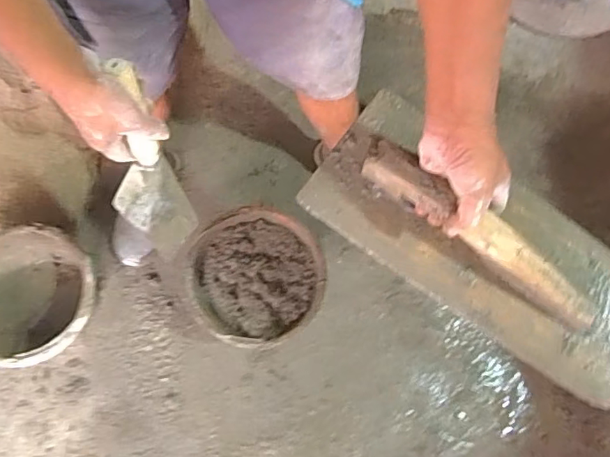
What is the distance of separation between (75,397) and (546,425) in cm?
96.8

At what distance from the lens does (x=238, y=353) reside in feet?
3.513

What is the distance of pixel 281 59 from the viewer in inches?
27.30

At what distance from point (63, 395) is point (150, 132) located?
0.757 meters

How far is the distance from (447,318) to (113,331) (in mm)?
704

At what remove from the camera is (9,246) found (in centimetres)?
99.4

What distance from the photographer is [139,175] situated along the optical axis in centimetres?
63.5

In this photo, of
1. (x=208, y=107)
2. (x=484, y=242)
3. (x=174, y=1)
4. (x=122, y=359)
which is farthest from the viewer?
(x=208, y=107)

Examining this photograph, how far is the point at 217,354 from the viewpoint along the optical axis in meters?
1.067

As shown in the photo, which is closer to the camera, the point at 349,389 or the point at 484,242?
the point at 484,242

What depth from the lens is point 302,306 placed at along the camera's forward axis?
0.959 m

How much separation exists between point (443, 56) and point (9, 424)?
1076mm

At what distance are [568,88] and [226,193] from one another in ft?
2.812

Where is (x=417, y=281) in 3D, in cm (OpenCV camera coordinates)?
(12.1, 5.7, 56.3)

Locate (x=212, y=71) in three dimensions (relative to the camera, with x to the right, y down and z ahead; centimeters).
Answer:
(-21.7, -36.7, 119.6)

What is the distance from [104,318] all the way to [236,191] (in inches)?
15.38

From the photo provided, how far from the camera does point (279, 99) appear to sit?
1.199 meters

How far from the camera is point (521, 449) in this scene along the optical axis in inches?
42.46

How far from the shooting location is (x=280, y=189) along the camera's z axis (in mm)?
1147

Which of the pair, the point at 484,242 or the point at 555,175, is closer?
the point at 484,242

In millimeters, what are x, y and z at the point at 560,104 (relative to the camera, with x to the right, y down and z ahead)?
(612, -297, 1256)

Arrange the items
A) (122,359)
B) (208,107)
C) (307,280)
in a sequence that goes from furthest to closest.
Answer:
(208,107), (122,359), (307,280)

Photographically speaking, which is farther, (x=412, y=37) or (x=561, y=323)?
(x=412, y=37)
